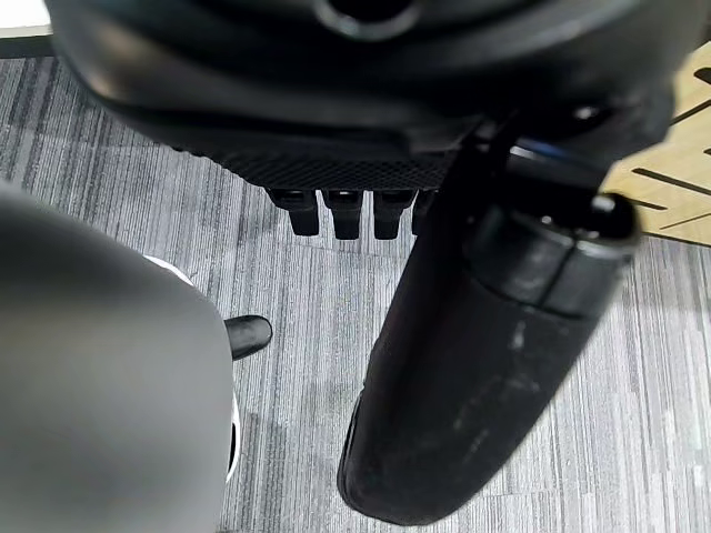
Which one's nearer, pixel (373, 414) or pixel (660, 383)? Reply in plain English. Pixel (373, 414) is nearer.
